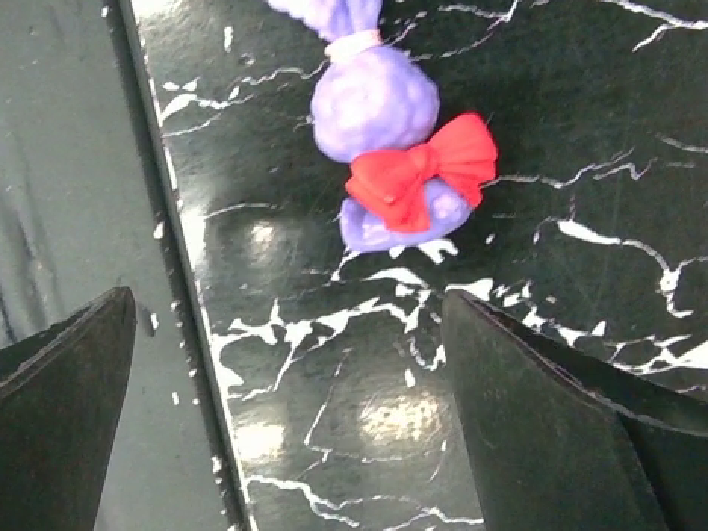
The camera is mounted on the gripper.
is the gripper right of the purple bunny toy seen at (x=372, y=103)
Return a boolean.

False

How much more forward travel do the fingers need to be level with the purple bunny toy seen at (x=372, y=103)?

40 mm.

